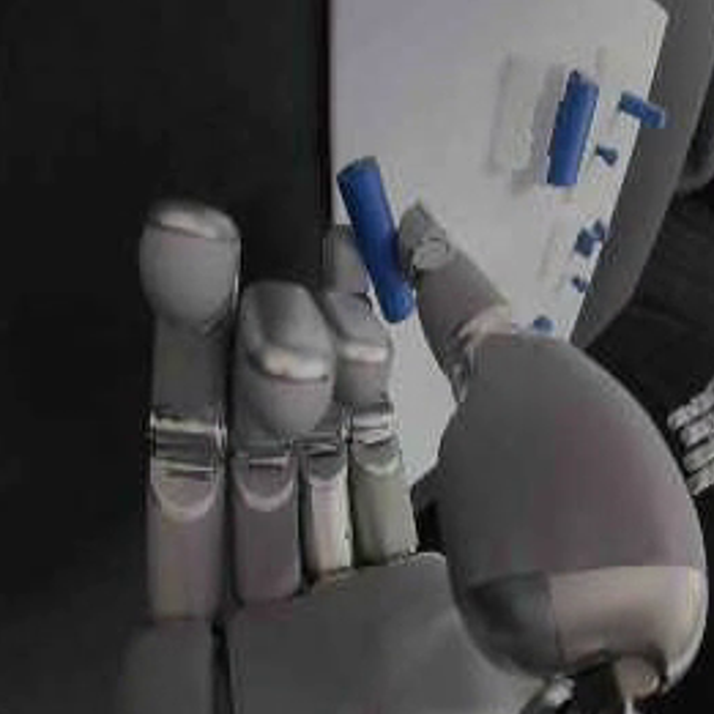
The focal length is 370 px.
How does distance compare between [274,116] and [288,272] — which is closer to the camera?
[274,116]

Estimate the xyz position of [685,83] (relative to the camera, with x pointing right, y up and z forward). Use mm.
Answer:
(469, 328, 337)

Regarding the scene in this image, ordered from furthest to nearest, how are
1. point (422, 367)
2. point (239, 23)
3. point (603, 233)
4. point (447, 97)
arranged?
point (603, 233)
point (422, 367)
point (447, 97)
point (239, 23)

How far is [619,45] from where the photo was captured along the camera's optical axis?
0.204 m

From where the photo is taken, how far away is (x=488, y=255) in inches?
9.50

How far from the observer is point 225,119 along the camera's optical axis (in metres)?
0.117

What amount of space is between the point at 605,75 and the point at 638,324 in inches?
51.55

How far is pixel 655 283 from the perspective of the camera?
136.7cm

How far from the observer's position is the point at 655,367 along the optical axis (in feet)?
3.297

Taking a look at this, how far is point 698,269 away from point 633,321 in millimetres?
971

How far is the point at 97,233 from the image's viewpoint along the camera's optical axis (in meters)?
0.111

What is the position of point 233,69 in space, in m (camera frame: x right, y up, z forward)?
(-0.045, 0.078, 0.109)

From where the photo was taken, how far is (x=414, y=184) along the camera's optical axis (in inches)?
6.87

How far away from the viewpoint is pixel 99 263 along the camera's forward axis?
0.381ft

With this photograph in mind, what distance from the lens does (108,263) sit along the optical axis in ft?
0.387

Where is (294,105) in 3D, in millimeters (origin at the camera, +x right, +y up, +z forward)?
(-26, 76, 127)

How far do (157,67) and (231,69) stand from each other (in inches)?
0.99

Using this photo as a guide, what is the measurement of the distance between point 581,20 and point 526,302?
0.658 ft

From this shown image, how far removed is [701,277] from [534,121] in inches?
85.79

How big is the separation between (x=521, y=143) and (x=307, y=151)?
0.444 ft

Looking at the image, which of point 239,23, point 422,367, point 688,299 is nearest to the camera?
point 239,23

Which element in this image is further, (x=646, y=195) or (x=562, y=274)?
(x=646, y=195)

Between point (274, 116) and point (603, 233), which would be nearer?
point (274, 116)
